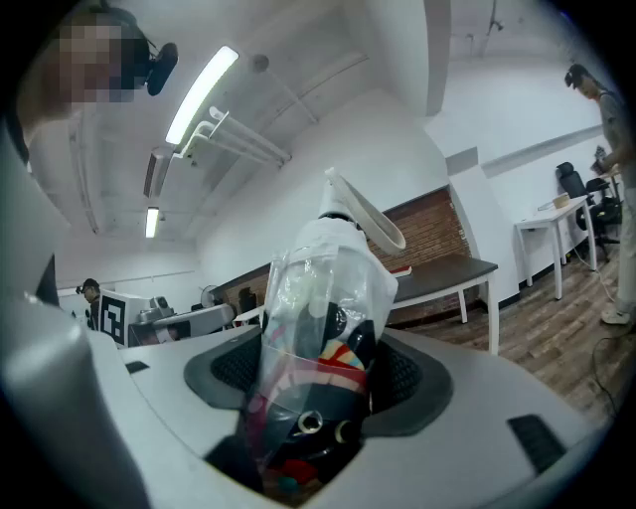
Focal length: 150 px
- the point at (234, 230) distance from lens: 2.97 m.
- the point at (295, 113) depth: 1.70 m.
- the point at (406, 155) depth: 1.38 m.
- the point at (436, 324) depth (from camera): 1.38 m.
- sensor-to-point at (440, 250) distance: 1.42 m.
- depth of the point at (401, 126): 1.35 m.
- the point at (391, 208) depth estimate: 1.55 m.
- est. distance the point at (436, 324) to the point at (440, 250): 0.87 m.
